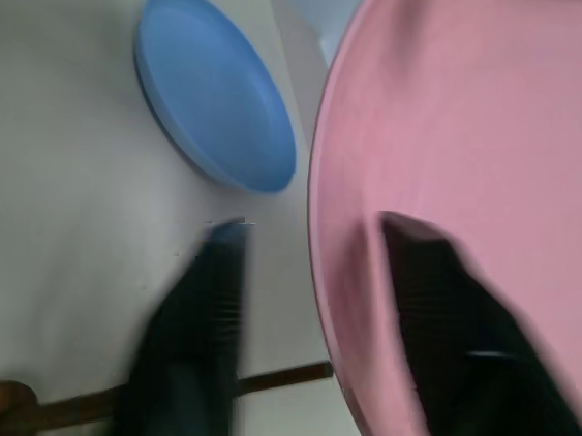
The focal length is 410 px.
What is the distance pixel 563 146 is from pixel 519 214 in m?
0.030

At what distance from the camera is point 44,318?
0.558ft

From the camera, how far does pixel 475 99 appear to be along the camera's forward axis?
135mm

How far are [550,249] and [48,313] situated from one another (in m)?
0.196

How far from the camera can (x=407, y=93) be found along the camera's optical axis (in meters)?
0.121

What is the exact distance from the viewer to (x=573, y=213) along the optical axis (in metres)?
0.139

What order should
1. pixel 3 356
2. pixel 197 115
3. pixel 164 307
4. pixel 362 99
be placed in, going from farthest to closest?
pixel 197 115, pixel 3 356, pixel 362 99, pixel 164 307

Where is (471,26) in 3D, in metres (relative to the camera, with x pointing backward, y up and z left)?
(-0.129, 0.061, -0.057)

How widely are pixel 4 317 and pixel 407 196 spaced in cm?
16.0

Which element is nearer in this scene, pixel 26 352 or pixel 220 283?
pixel 220 283

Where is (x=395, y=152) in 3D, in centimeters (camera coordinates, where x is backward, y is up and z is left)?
(-12.1, 1.9, -3.1)

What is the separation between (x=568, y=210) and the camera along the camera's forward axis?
139 millimetres

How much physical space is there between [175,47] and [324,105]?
27.5 cm

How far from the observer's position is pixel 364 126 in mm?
110

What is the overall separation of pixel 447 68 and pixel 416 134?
0.080 feet

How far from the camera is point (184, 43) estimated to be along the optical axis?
0.335 metres

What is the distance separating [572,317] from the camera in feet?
0.442

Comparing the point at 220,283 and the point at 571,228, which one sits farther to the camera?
the point at 571,228

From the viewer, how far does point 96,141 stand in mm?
228

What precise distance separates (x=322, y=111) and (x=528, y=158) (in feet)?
0.281

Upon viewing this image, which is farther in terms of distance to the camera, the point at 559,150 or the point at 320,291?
the point at 559,150

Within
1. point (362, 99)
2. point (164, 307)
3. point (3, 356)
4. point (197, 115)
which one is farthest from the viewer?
point (197, 115)

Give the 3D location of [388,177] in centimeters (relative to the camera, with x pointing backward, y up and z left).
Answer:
(-11.9, 1.2, -2.8)
